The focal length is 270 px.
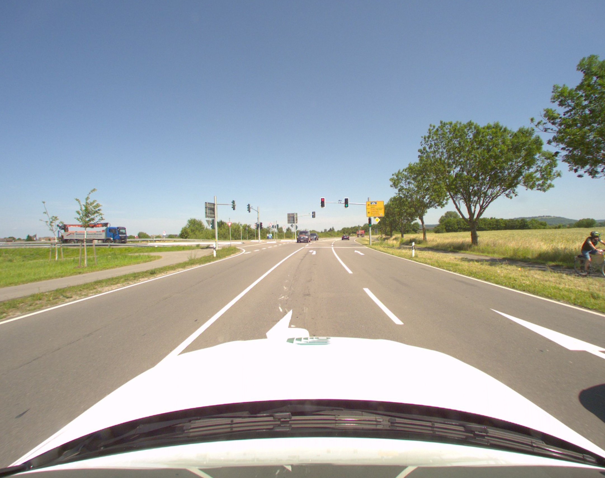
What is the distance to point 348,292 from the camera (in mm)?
7007

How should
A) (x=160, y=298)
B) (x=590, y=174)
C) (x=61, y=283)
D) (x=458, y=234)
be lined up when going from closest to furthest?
(x=160, y=298), (x=61, y=283), (x=590, y=174), (x=458, y=234)

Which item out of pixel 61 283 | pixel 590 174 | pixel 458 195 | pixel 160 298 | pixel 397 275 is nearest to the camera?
pixel 160 298

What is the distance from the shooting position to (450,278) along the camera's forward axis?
9341 mm

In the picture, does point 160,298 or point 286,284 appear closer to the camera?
point 160,298

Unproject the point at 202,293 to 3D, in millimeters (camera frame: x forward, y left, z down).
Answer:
(7265, 2648, 1419)

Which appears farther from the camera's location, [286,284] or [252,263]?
[252,263]

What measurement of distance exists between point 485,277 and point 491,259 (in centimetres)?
994

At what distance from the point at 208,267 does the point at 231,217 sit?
699 inches

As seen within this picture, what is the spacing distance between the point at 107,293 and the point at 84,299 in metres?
0.68

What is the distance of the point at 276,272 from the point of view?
1070 centimetres

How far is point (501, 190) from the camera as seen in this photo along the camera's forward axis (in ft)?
82.9

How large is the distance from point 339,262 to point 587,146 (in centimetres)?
1229

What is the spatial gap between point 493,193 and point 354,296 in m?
20.9

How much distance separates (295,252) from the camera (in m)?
22.4

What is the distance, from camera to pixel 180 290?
775cm

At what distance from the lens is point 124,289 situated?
803 cm

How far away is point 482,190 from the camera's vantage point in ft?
77.1

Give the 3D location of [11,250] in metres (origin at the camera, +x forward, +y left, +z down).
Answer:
(37.08, 39.37, 1.51)

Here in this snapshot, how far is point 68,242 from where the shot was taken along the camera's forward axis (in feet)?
143

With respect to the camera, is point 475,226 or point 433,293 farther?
point 475,226

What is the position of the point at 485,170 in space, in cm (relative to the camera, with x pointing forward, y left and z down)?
(2122, -1453, -532)

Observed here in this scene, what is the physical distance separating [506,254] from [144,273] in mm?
23394
